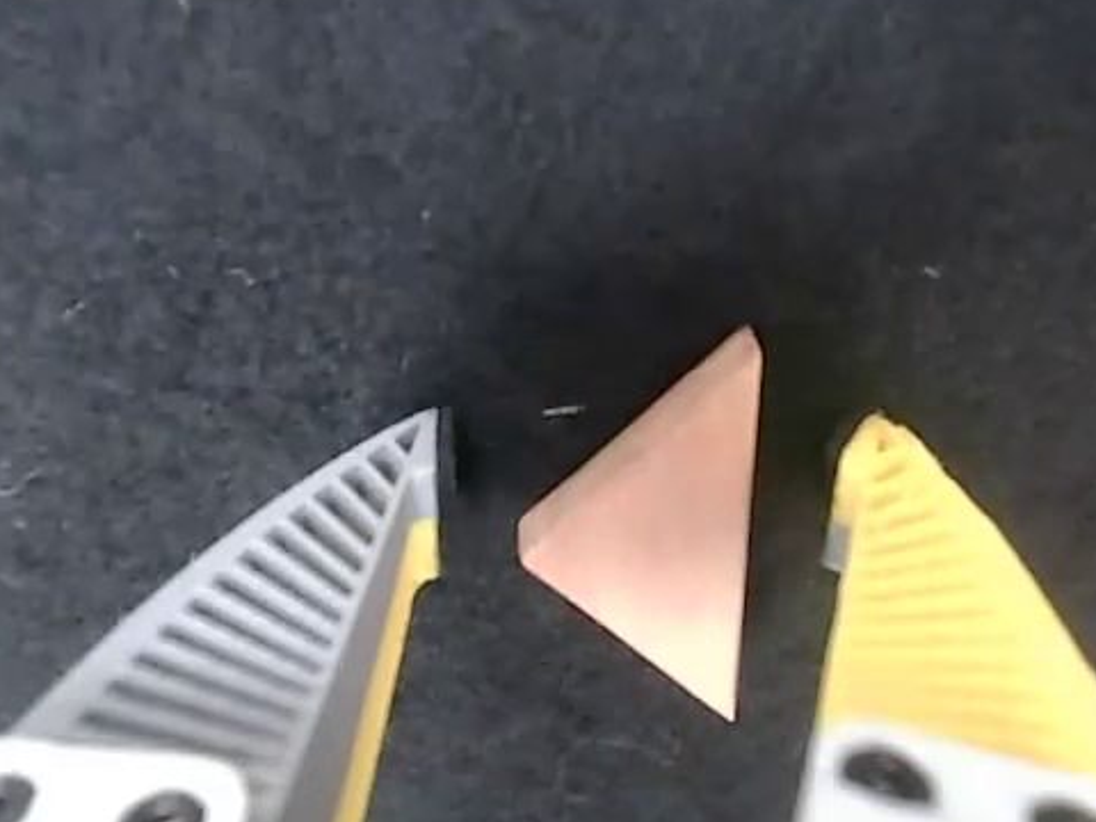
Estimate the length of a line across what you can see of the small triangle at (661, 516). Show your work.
Physical span ~ 2.6 cm
Edge pixels: (532, 507), (748, 523)
Span in pixels = sqrt((748 - 532)**2 + (523 - 507)**2) = 217 px
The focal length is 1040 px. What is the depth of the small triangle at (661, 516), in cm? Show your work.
Distance from the camera = focal length * physical span / span in pixels = 1040 * 2.6 / 217 = 12.5 cm
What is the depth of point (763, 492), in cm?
12.7
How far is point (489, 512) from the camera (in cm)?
12.8
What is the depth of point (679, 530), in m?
0.123
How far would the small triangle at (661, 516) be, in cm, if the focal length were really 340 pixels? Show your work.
Distance from the camera = focal length * physical span / span in pixels = 340 * 2.6 / 217 = 4.1 cm
